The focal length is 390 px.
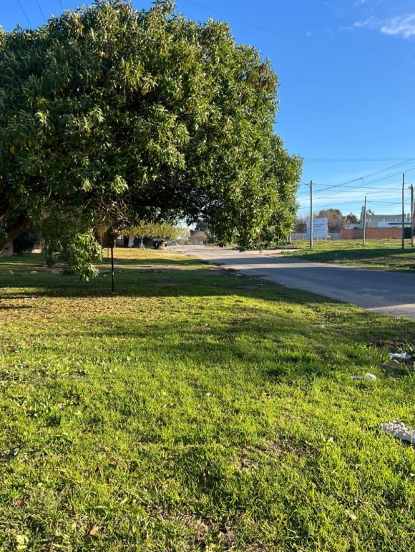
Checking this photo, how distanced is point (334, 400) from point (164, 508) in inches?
83.2

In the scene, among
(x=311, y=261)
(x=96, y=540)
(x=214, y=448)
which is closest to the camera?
(x=96, y=540)

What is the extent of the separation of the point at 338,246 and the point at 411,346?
43.8 m

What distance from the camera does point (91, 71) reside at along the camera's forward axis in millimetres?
6834

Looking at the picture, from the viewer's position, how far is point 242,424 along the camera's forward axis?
132 inches

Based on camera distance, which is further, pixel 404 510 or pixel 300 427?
pixel 300 427

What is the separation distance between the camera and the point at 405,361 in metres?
5.36

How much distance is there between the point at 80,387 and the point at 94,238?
4.43 meters

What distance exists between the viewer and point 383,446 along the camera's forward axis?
121 inches

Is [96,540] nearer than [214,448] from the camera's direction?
Yes

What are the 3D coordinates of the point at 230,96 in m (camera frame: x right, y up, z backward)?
(0.54, 4.19, -9.04)

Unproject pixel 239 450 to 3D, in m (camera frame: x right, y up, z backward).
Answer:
(0.24, -1.30, -2.99)

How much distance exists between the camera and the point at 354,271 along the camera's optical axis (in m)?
21.4

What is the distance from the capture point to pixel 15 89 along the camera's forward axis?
671 cm

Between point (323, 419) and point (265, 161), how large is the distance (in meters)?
9.01

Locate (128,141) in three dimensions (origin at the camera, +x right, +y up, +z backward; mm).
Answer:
(-1466, 2503, -7206)

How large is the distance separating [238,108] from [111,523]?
8593mm

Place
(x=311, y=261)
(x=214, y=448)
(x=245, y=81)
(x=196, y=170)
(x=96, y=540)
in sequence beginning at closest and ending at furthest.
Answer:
(x=96, y=540)
(x=214, y=448)
(x=196, y=170)
(x=245, y=81)
(x=311, y=261)

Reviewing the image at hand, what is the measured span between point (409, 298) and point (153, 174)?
26.8 ft

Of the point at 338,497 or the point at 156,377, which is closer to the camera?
the point at 338,497

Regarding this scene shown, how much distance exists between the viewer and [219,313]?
839 centimetres

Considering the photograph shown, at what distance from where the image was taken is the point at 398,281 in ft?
52.2

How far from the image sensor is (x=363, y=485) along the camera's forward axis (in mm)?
2645
